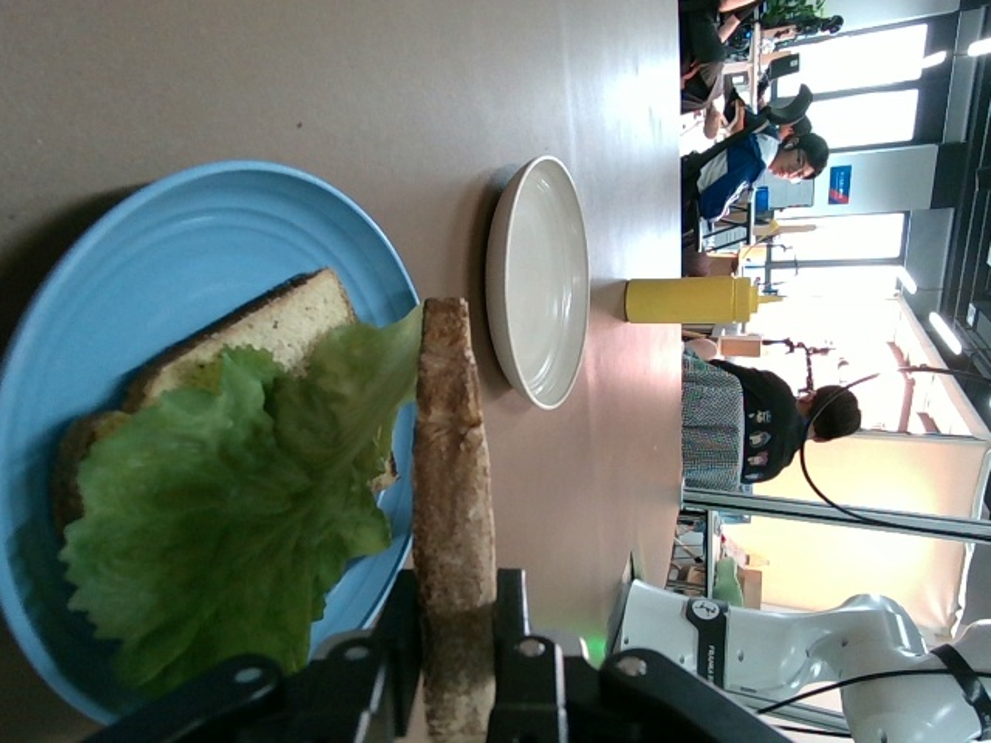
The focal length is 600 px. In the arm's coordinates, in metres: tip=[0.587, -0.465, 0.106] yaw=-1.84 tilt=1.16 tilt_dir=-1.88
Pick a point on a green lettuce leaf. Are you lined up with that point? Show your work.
Green lettuce leaf: pixel (219, 511)
Spot straight below the gripper: (249, 560)
Gap right in the image ≈ -0.006 m
Gap up in the image ≈ 0.018 m
Image right, in the arm's axes = (cos(yaw), sin(yaw)) = (cos(-1.84), sin(-1.84)) = (-0.266, -0.964)
Image up, in the arm's axes = (-sin(yaw), cos(yaw)) = (0.964, -0.266)
Move = gap right × image right + gap up × image up = -0.006 × (-0.266, -0.964) + 0.018 × (0.964, -0.266) = (0.019, 0.001) m
Target = tip + move = (0.587, -0.465) + (0.019, 0.001) = (0.606, -0.464) m
Length of the move = √(0.019² + 0.001²) = 0.019 m
Lined up (within 0.02 m)? 0.019 < 0.02, so yes
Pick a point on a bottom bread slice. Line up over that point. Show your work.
Bottom bread slice: pixel (248, 333)
Spot straight below the gripper: (249, 560)
Gap right in the image ≈ 0.027 m
Gap up in the image ≈ 0.073 m
Image right, in the arm's axes = (cos(yaw), sin(yaw)) = (cos(-1.84), sin(-1.84)) = (-0.266, -0.964)
Image up, in the arm's axes = (-sin(yaw), cos(yaw)) = (0.964, -0.266)
Move = gap right × image right + gap up × image up = 0.027 × (-0.266, -0.964) + 0.073 × (0.964, -0.266) = (0.063, -0.045) m
Target = tip + move = (0.587, -0.465) + (0.063, -0.045) = (0.650, -0.510) m
Length of the move = √(0.063² + (-0.045)²) = 0.077 m
Already lined up (within 0.02 m)? 0.077 ≥ 0.02, so no
